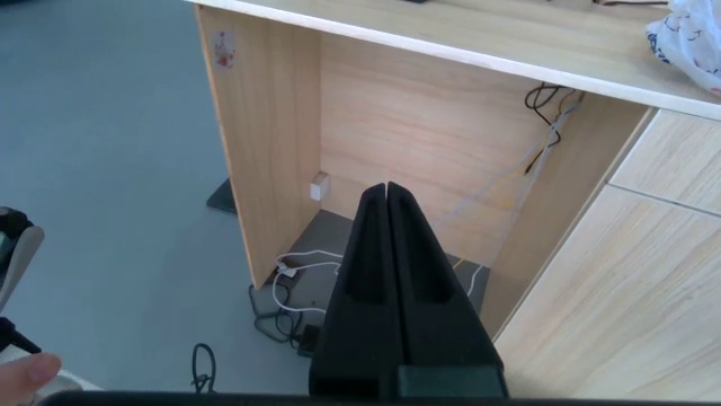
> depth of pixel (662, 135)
About 20.3 inches
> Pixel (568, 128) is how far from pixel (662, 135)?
About 16.1 inches
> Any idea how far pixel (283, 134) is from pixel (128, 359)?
About 32.1 inches
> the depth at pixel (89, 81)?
About 84.5 inches
